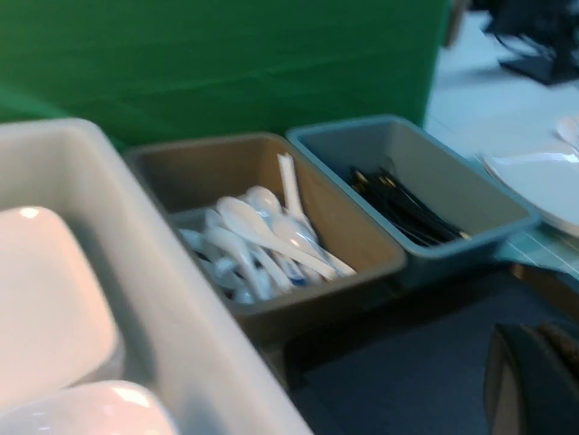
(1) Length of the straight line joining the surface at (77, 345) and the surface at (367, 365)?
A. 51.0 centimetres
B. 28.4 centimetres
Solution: B
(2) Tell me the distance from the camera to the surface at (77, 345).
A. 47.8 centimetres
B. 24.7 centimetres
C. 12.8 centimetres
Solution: A
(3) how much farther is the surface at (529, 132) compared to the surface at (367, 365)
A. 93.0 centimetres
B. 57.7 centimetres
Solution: B
